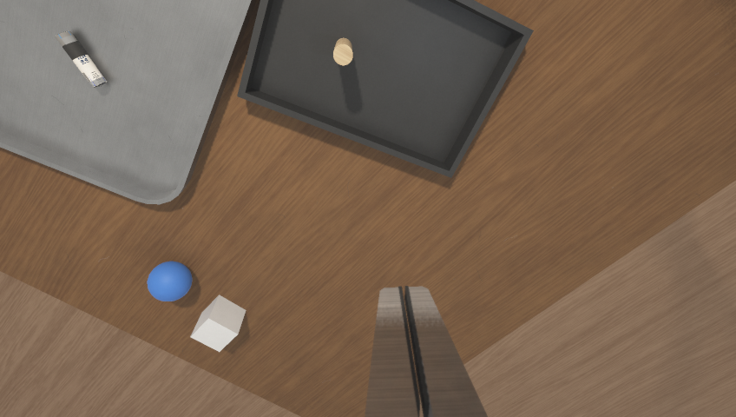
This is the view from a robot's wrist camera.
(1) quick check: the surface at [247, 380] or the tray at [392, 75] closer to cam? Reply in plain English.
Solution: The nearer one is the tray at [392, 75].
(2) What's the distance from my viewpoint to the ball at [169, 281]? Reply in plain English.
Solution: It's roughly 450 millimeters from the lens.
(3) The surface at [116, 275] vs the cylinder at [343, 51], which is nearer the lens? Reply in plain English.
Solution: Closer: the cylinder at [343, 51]
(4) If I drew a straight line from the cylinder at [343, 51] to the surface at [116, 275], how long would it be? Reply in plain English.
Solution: Close to 427 millimeters.
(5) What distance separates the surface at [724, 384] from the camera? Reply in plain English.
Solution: Close to 1755 millimeters.
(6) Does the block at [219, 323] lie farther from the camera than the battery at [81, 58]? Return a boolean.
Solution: true
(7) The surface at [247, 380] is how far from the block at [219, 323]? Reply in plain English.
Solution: They're about 178 millimeters apart.
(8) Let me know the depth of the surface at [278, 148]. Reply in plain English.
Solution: Looks like 422 millimeters.
